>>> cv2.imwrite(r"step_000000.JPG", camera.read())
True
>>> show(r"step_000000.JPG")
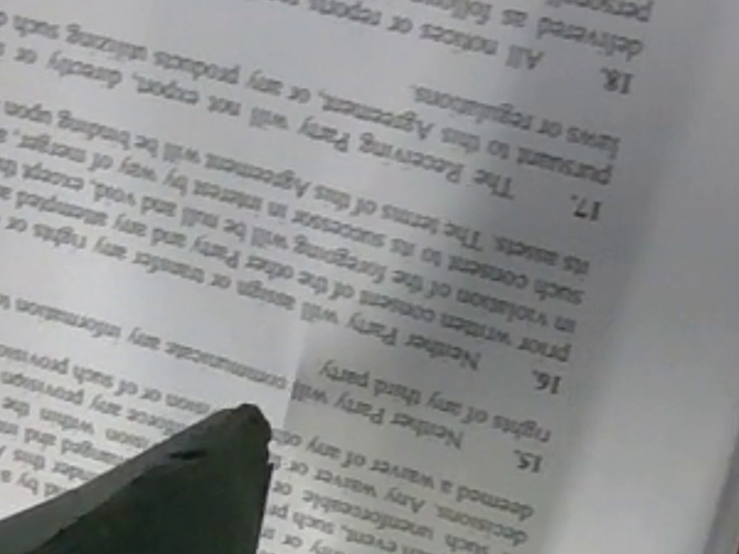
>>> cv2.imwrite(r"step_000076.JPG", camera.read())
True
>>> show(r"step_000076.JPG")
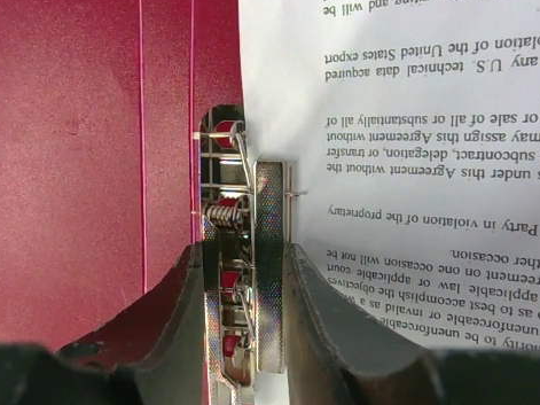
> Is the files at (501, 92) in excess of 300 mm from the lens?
no
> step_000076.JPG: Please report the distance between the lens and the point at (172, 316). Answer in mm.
90
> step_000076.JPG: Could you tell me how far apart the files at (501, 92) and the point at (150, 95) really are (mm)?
116
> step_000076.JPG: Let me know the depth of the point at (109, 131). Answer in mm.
189
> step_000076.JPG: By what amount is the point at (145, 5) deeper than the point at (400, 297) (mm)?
30
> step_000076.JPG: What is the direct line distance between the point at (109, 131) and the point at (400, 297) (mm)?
123
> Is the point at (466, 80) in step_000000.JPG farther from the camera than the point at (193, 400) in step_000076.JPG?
yes
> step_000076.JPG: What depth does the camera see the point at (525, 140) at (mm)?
118
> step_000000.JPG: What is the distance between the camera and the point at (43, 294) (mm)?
179
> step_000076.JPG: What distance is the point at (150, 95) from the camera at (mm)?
179
